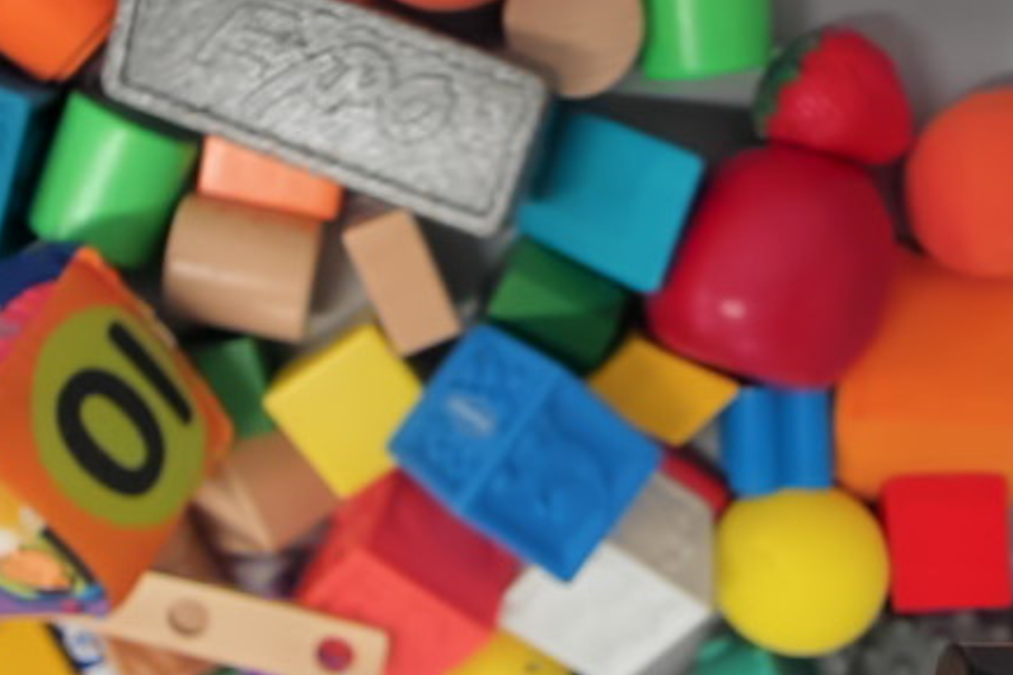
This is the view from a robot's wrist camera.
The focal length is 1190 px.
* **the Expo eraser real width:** 4.9 cm
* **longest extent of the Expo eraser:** 12.8 cm
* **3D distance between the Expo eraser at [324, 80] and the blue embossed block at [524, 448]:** 12.2 cm
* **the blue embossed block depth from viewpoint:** 35.4 cm
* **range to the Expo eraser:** 34.5 cm
